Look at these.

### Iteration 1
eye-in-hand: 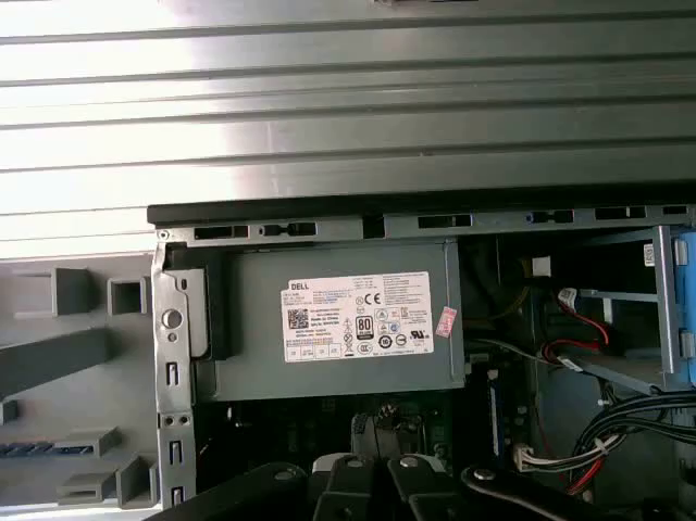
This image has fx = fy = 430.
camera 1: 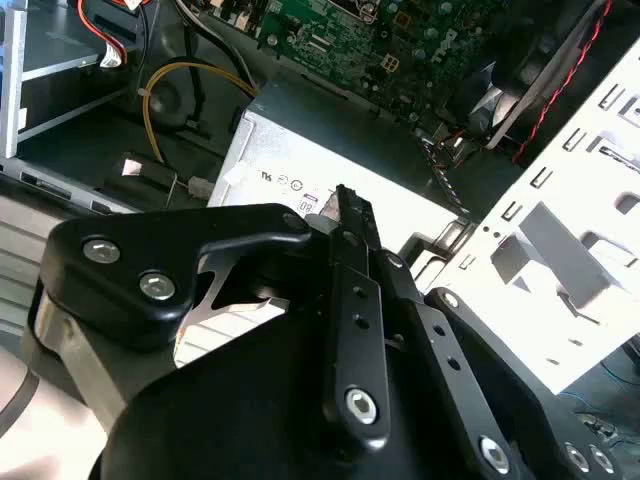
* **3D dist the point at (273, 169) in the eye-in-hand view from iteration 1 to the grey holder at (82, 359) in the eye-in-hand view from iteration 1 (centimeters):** 22

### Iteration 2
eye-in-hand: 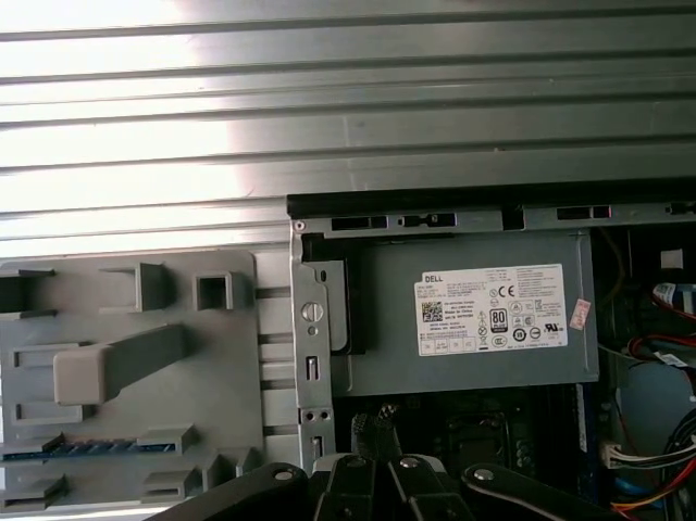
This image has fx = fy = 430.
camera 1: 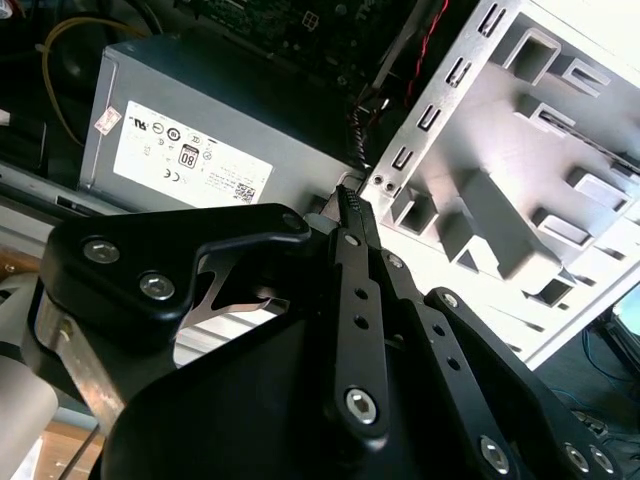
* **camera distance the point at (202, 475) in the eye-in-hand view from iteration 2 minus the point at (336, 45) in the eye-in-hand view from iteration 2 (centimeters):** -5
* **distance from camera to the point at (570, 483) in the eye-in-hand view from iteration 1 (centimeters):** 33

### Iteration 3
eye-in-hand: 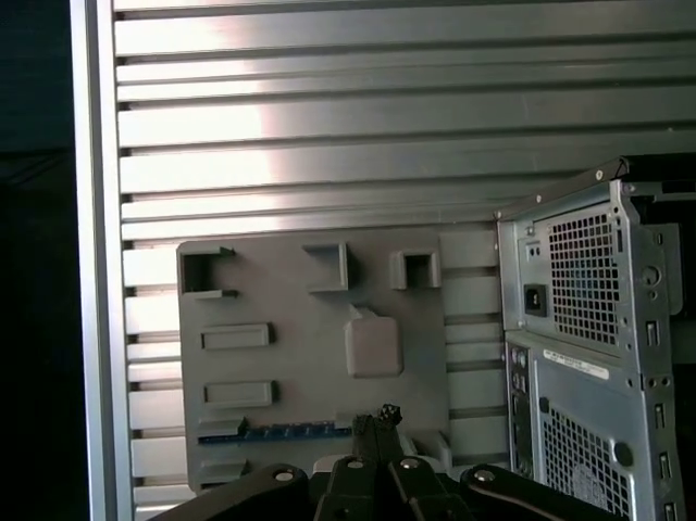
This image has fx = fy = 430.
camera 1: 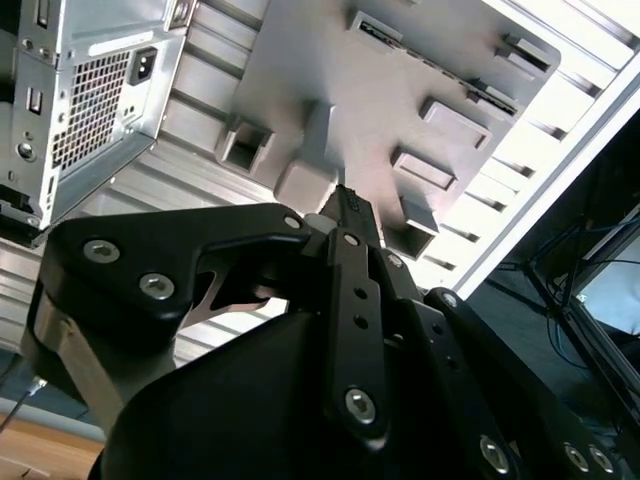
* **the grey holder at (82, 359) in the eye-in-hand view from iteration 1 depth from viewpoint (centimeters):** 33
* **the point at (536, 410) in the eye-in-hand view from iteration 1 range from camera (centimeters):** 36
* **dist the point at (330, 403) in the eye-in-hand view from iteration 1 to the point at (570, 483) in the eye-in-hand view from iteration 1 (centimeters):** 19
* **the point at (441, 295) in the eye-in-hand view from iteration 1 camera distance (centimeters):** 22
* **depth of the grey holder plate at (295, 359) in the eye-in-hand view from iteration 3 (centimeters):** 35
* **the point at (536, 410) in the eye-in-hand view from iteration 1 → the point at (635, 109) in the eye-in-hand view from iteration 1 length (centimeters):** 28
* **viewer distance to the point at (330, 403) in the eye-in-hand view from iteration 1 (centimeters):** 36
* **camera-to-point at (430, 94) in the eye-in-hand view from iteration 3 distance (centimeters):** 37
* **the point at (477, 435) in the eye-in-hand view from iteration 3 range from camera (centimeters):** 36
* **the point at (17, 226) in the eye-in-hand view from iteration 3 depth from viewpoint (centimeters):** 115
